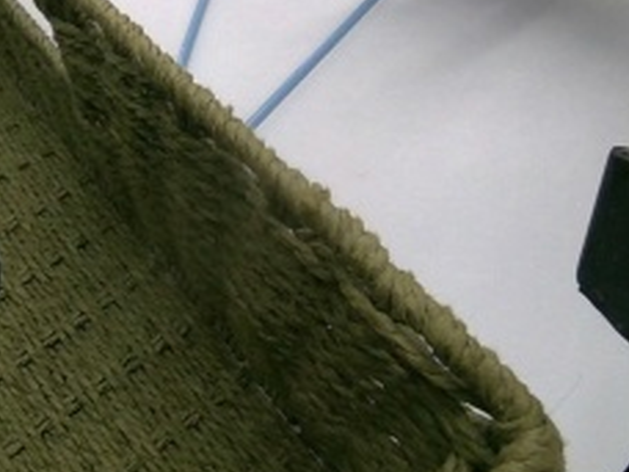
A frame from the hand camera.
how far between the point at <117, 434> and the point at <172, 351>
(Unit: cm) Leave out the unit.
3.3
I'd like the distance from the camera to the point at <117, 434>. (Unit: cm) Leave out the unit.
19.0
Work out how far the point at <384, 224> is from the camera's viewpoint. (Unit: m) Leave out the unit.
0.257
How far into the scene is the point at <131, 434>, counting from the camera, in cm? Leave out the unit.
19.1
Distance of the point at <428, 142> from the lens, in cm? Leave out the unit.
28.9
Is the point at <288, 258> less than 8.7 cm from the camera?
No
